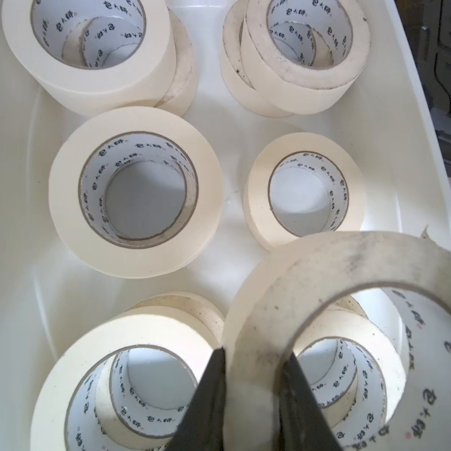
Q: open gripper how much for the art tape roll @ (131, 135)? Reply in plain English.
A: From the image, the width of the art tape roll @ (131, 135) is estimated at 11.5 cm.
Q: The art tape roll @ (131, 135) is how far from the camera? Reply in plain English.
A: The estimated depth of the art tape roll @ (131, 135) from the camera is 18.6 cm.
